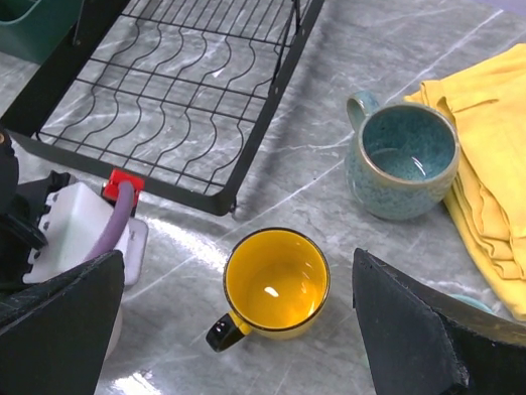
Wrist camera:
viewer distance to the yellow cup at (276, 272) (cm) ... 40.3
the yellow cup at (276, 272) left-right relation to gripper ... right
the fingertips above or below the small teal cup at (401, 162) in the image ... below
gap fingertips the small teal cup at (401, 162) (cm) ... 34.2
